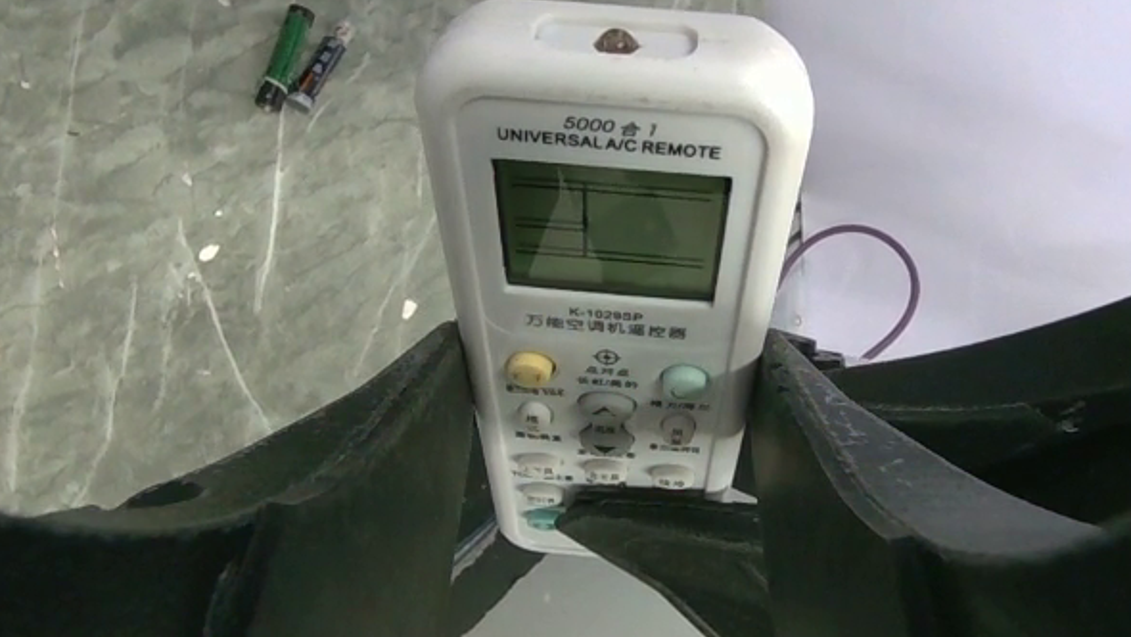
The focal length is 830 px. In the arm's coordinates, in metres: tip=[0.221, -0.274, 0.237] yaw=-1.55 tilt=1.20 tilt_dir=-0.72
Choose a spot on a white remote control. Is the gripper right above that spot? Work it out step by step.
White remote control: at (616, 117)
Spot straight below the gripper: (24, 251)
Error right in the picture ≈ -0.040 m (measured parallel to the ground, though from here the point appears right of the landing spot)
Error up in the picture ≈ 0.040 m
Picture right, in the arm's axes = (cos(yaw), sin(yaw)) = (cos(-1.55), sin(-1.55)) = (0.021, -1.000)
Picture up, in the arm's axes = (-sin(yaw), cos(yaw)) = (1.000, 0.021)
Move = error right · picture right + error up · picture up = -0.040 · (0.021, -1.000) + 0.040 · (1.000, 0.021) = (0.039, 0.041) m
Target = tip + move = (0.221, -0.274) + (0.039, 0.041) = (0.260, -0.233) m
Length of the move = √(0.039² + 0.041²) = 0.057 m
Lined up (within 0.02 m)? 0.057 ≥ 0.02, so no
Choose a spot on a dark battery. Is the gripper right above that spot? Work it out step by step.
Dark battery: at (317, 71)
Spot straight below the gripper: (24, 251)
Error right in the picture ≈ 0.102 m
Error up in the picture ≈ 0.063 m
Picture right, in the arm's axes = (cos(yaw), sin(yaw)) = (cos(-1.55), sin(-1.55)) = (0.021, -1.000)
Picture up, in the arm's axes = (-sin(yaw), cos(yaw)) = (1.000, 0.021)
Move = error right · picture right + error up · picture up = 0.102 · (0.021, -1.000) + 0.063 · (1.000, 0.021) = (0.065, -0.101) m
Target = tip + move = (0.221, -0.274) + (0.065, -0.101) = (0.286, -0.375) m
Length of the move = √(0.065² + (-0.101)²) = 0.120 m
Lined up (within 0.02 m)? 0.120 ≥ 0.02, so no
